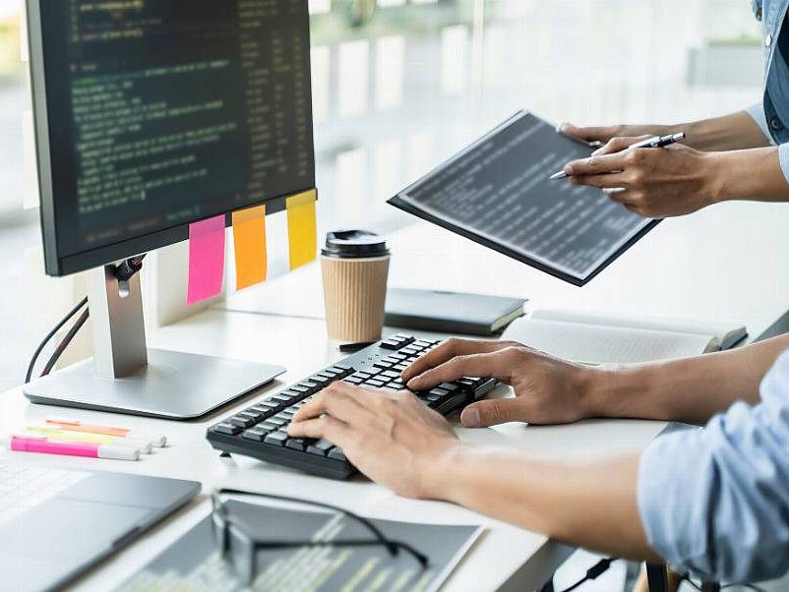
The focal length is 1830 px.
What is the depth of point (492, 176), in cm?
188.6
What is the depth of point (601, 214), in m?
1.924
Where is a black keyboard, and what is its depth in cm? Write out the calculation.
Position in the image: (352, 370)
Edge pixels: (217, 448), (493, 379)
Apparent span = sqrt((493 - 217)**2 + (448 - 379)**2) = 284 px
Physical span ~ 23.4 cm
Distance from the camera = focal length * physical span / apparent span = 1830 * 23.4 / 284 = 150.8 cm
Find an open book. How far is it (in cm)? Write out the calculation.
Position in the image: (618, 337)
Edge pixels: (504, 333), (739, 340)
Apparent span = sqrt((739 - 504)**2 + (340 - 333)**2) = 235 px
Physical span ~ 23.2 cm
Distance from the camera = focal length * physical span / apparent span = 1830 * 23.2 / 235 = 180.7 cm
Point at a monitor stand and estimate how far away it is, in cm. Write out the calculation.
Position in the image: (142, 365)
Edge pixels: (25, 384), (273, 378)
Apparent span = sqrt((273 - 25)**2 + (384 - 378)**2) = 248 px
Physical span ~ 22.6 cm
Distance from the camera = focal length * physical span / apparent span = 1830 * 22.6 / 248 = 166.8 cm
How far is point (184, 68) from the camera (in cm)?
159.7
